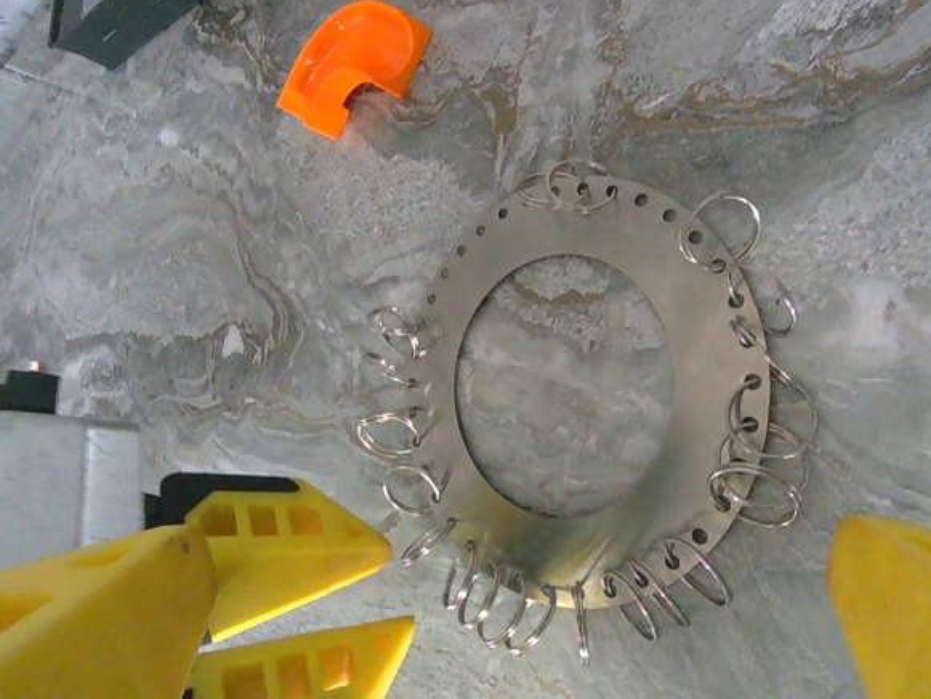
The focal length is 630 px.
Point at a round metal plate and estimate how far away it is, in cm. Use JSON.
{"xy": [632, 234], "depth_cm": 19.6}
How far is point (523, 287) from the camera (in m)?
0.223
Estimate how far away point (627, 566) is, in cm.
18.6
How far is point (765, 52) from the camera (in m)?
0.181
